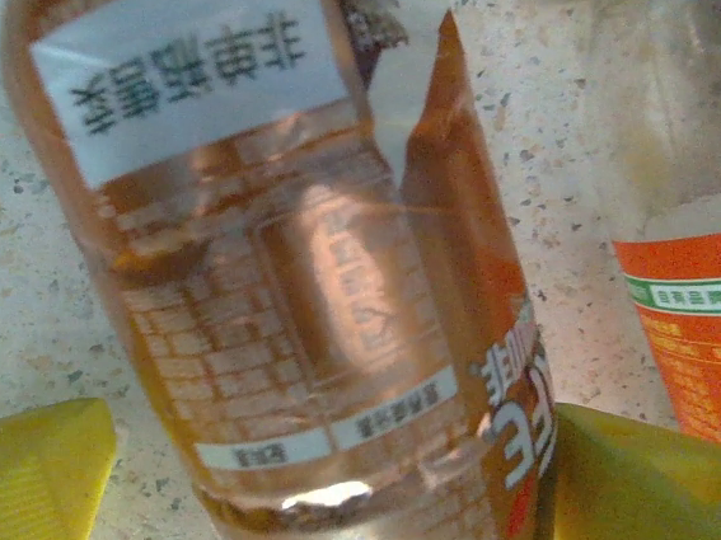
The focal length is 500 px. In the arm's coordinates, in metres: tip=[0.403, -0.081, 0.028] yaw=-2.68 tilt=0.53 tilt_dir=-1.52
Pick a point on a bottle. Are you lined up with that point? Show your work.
Bottle: pixel (309, 341)
Where the gripper would land: (320, 426)
Gap right in the image: about -0.010 m
Gap up in the image: about 0.023 m
Image right, in the arm's axes = (cos(yaw), sin(yaw)) = (cos(-2.68), sin(-2.68)) = (-0.895, -0.445)
Image up, in the arm's axes = (-sin(yaw), cos(yaw)) = (0.445, -0.895)
Move = gap right * image right + gap up * image up = -0.010 * (-0.895, -0.445) + 0.023 * (0.445, -0.895) = (0.019, -0.016) m
New position = tip + move = (0.403, -0.081) + (0.019, -0.016) = (0.422, -0.097) m
Distance to move = sqrt(0.019^2 + (-0.016)^2) = 0.025 m
Lined up (within 0.02 m)? 0.025 >= 0.02, so no
